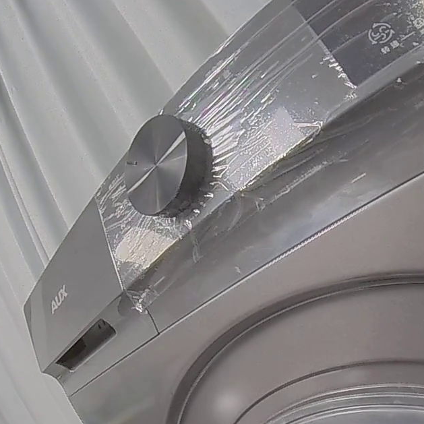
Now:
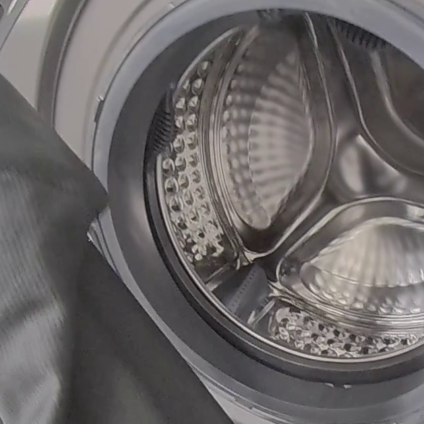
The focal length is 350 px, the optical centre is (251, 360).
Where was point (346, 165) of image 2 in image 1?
hidden
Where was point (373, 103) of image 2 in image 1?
out of view
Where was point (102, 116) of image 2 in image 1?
out of view
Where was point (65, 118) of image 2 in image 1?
out of view
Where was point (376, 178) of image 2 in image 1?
out of view
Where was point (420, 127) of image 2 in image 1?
out of view
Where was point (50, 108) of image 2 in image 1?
out of view
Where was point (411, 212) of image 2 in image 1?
out of view
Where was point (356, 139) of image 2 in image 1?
out of view
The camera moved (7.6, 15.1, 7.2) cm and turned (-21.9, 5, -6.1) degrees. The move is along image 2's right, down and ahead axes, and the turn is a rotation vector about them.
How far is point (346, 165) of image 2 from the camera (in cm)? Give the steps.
Match in image 1: hidden, so can't triangulate
Estimated depth ≈ 41.4 cm
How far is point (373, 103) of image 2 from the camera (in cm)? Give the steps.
Match in image 1: out of view, so can't triangulate
Estimated depth ≈ 34.8 cm
